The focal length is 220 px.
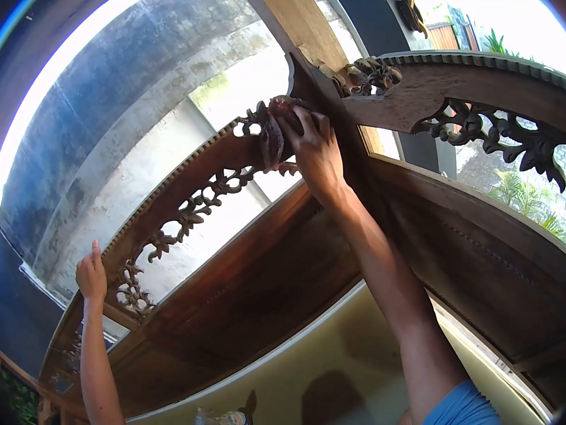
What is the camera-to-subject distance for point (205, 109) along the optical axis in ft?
4.109

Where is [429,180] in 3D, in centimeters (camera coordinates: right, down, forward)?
(22.6, -5.1, 27.8)

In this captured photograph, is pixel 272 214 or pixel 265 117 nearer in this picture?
pixel 265 117

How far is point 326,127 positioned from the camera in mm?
337

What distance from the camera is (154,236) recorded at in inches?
14.72

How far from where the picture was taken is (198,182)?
0.373 metres

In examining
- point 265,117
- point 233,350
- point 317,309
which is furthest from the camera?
point 317,309

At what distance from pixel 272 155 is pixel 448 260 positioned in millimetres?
403

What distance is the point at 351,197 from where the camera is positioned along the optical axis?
330 mm

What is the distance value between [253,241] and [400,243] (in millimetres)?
374

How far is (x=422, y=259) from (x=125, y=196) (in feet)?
6.141

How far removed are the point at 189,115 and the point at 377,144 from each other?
1303 mm

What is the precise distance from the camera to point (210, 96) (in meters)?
1.225

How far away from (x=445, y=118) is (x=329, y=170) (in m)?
0.196

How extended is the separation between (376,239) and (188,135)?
1.474 metres

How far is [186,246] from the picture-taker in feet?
5.801

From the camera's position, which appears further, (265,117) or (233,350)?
(233,350)

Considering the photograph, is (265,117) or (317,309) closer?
(265,117)

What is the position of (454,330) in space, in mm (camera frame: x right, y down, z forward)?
(553, 377, 459)

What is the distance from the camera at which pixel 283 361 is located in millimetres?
702

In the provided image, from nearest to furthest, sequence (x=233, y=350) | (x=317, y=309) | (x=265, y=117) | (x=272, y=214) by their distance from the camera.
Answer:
(x=265, y=117) < (x=272, y=214) < (x=233, y=350) < (x=317, y=309)

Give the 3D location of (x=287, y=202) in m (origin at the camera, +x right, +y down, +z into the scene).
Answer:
(0.011, -0.021, 0.470)

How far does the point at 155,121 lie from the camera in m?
1.239
